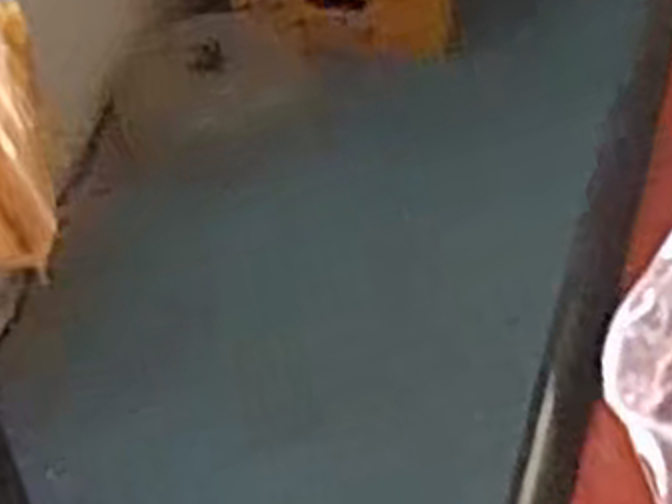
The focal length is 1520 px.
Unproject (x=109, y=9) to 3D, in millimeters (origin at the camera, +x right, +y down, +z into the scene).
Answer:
(-277, -297, 1868)

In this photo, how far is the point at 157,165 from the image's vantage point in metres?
1.900

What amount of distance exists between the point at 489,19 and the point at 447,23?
0.054 metres

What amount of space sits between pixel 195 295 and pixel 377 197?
256 mm

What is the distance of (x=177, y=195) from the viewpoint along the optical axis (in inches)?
74.92

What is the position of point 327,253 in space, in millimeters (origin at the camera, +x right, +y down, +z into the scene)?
(-11, 1, 1891)

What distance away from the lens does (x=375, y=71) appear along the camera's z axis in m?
1.858

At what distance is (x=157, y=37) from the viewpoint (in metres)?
1.878

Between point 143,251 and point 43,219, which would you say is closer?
point 43,219

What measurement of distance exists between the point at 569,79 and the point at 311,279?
0.405 metres

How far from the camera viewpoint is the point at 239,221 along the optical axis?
190.1 centimetres

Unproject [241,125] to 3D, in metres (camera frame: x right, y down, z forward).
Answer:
(-0.118, -0.157, 1.892)

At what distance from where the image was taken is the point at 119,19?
187.1cm

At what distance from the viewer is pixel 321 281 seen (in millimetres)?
1891

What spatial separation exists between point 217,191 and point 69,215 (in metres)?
0.181

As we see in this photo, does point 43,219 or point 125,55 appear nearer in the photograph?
point 43,219

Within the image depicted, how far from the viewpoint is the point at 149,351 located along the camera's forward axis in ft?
6.237

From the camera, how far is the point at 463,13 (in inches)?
72.10

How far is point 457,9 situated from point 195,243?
43.4 centimetres

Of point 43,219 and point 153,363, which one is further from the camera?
point 153,363

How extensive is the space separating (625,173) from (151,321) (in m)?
1.245
